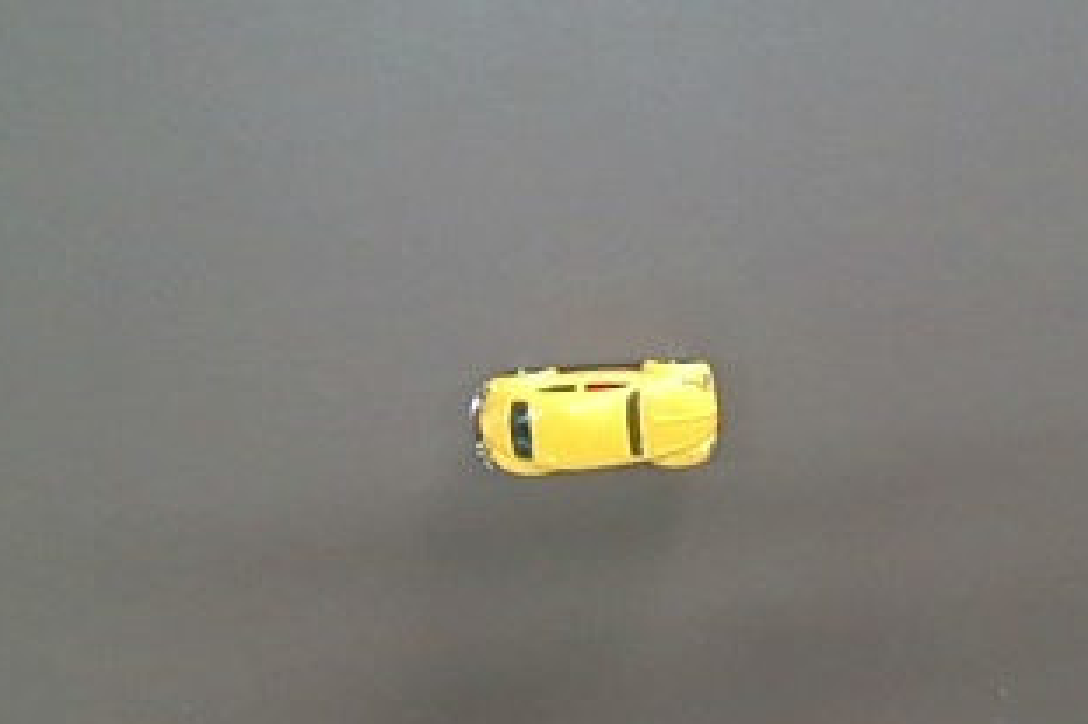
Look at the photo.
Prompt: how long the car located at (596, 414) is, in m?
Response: 0.108 metres.

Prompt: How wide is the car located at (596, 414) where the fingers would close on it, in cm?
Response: 4.5 centimetres.

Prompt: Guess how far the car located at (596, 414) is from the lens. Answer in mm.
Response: 589 millimetres.

